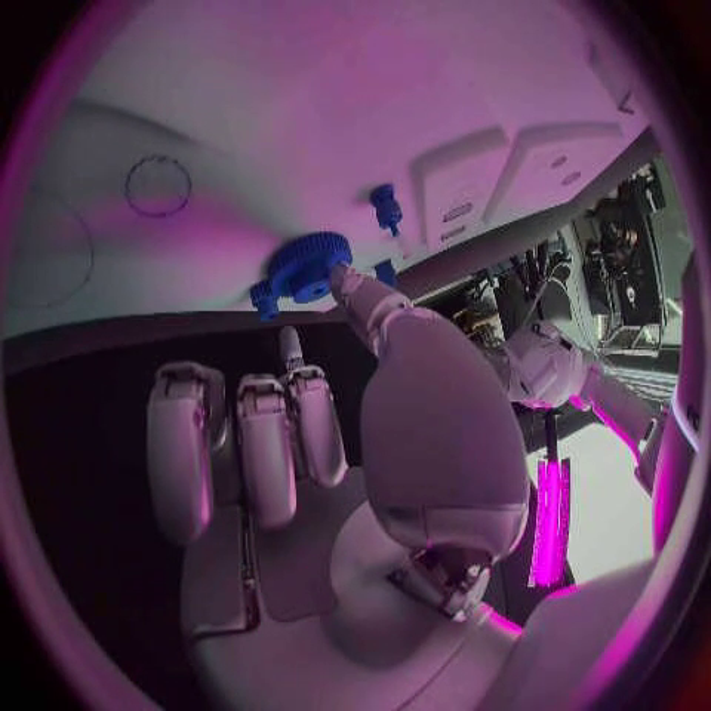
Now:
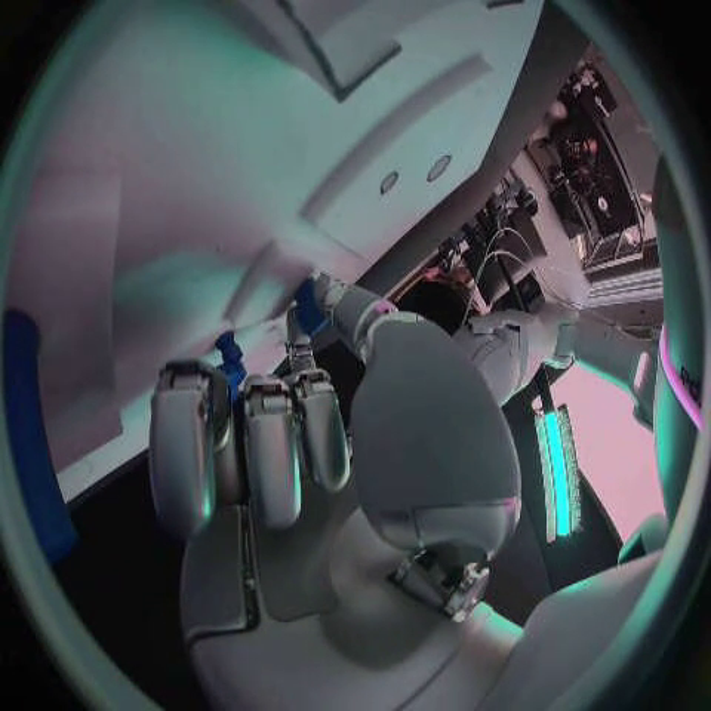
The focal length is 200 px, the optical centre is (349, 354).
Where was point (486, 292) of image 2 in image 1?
[508, 333]
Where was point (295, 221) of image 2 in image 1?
[516, 133]
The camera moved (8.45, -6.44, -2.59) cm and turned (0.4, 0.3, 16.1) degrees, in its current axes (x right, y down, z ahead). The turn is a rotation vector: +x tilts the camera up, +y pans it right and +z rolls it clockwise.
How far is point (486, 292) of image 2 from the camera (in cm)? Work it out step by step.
Match in image 1: (508, 333)
Lens distortion: too large to triangulate
Depth ~ 111.0 cm
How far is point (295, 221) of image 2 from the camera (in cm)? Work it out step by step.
Match in image 1: (516, 133)
Lens distortion: too large to triangulate
Depth ~ 8.5 cm
